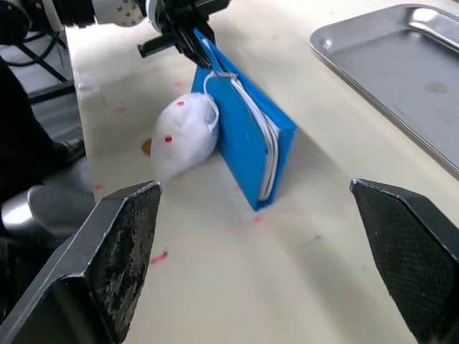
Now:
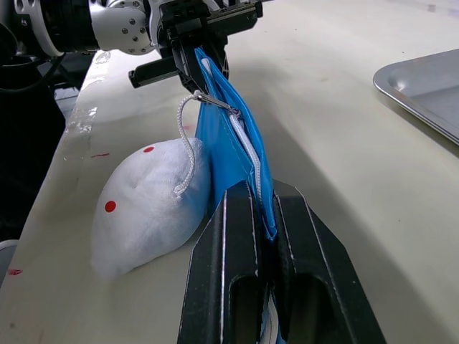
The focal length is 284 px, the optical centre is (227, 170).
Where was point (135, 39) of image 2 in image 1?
[128, 14]
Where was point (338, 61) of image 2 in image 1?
[285, 21]
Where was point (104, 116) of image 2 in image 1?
[105, 77]
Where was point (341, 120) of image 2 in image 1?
[289, 71]
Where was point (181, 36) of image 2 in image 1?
[178, 19]
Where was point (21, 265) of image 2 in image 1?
[100, 182]
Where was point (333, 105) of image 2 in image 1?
[283, 60]
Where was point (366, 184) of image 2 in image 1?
[306, 113]
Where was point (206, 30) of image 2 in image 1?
[195, 12]
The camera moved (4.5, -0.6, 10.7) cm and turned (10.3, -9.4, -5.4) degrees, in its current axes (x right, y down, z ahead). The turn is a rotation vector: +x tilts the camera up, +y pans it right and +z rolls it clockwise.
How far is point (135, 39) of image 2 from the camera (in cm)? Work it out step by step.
Match in image 1: (128, 14)
Lens distortion: small
Corrected for the turn = (128, 14) rotated by (-10.3, 9.4, 5.4) degrees = (194, 74)
Disparity in x = 194 - 135 = 59 px
Pixels from centre = 194 - 227 = -33 px
Depth = (focal length · move right - pixels from centre · move ahead) / disparity = (284 · 4.5 - (-33) · 10.7) / 59 = (1278 - (-353.1)) / 59 = 1631.1 / 59 = 27.6 cm
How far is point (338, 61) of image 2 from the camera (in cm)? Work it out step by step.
Match in image 1: (285, 21)
Lens distortion: small
Corrected for the turn = (285, 21) rotated by (-10.3, 9.4, 5.4) degrees = (341, 83)
Disparity in y = 83 - 61 = 22 px
Pixels from centre = 83 - 170 = -87 px
Depth = (focal length · move down - pixels from centre · move ahead) / disparity = (284 · (-0.6) - (-87) · 10.7) / 22 = (-170.4 - (-930.9)) / 22 = 760.5 / 22 = 34.6 cm
